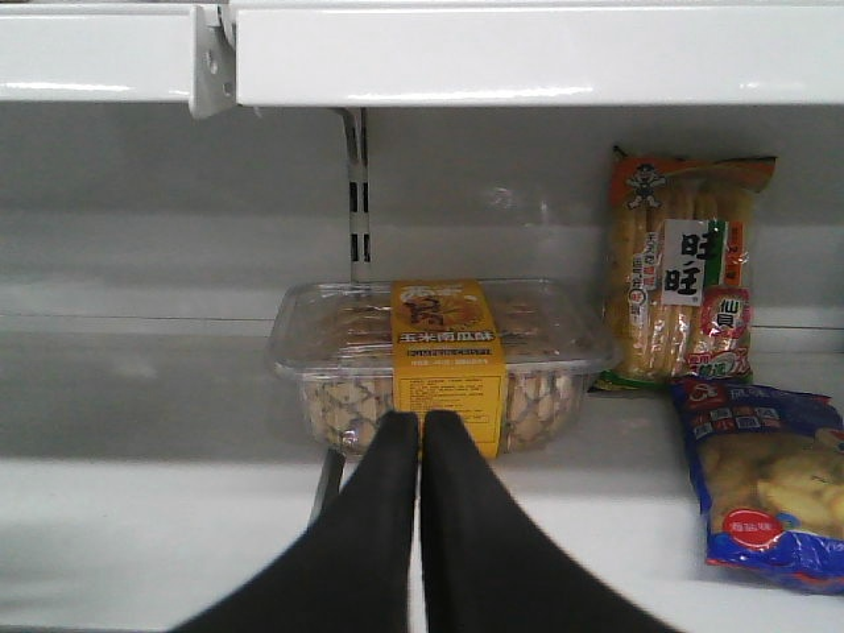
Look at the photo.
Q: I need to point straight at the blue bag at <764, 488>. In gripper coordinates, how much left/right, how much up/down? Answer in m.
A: Right: 0.209 metres / down: 0.179 metres.
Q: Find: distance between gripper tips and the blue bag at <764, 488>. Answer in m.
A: ~0.354 metres.
